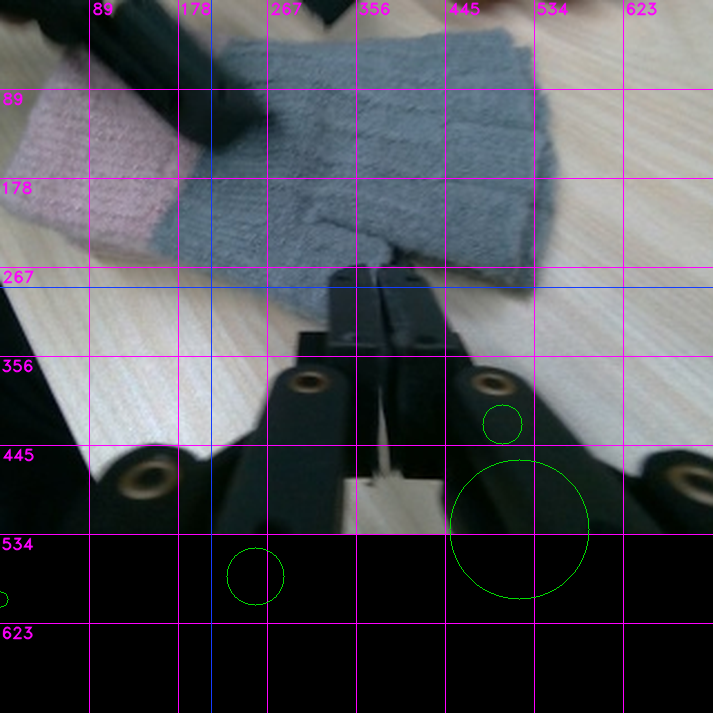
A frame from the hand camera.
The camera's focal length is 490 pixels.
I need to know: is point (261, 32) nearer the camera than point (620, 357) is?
Nope
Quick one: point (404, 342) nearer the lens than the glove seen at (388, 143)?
Yep
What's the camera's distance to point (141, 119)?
142 mm
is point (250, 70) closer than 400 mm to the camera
Yep
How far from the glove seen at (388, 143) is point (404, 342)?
91 mm
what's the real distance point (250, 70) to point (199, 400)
106 mm
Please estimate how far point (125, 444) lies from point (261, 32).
173 mm
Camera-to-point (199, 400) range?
140 mm
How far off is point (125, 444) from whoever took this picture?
137 mm
